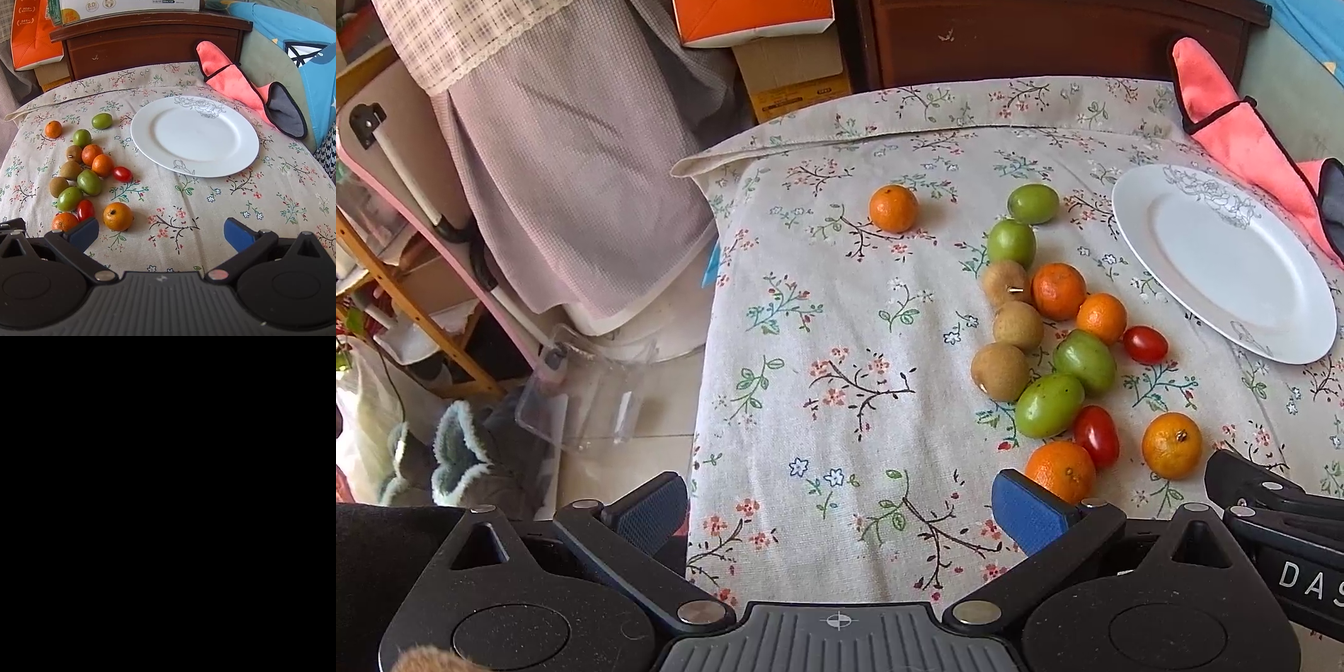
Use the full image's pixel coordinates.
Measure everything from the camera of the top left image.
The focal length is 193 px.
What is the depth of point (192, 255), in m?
0.19
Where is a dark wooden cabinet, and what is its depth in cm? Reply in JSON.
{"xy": [151, 43], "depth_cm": 39.1}
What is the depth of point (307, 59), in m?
0.24
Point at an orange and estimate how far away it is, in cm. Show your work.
Position in the image: (117, 216)
Edge pixels: (103, 211), (131, 222)
Span in pixels = √((131 - 103)² + (222 - 211)²) = 30 px
True span ≈ 3.3 cm
Depth = focal length · true span / span in pixels = 193 · 3.3 / 30 = 21.2 cm
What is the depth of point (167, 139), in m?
0.30
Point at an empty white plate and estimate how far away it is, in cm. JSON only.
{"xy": [195, 135], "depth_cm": 30.6}
